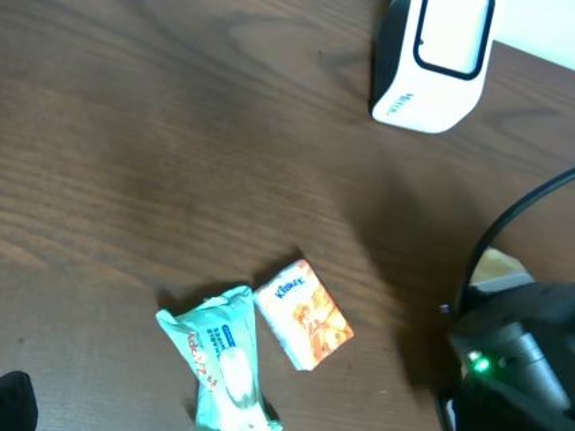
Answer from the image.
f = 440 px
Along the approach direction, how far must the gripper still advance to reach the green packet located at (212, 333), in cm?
Looks like 18.4 cm.
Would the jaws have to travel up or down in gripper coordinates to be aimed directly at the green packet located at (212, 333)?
Move the gripper down.
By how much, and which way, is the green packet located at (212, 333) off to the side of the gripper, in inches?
Estimate: 0.8 in to the left.
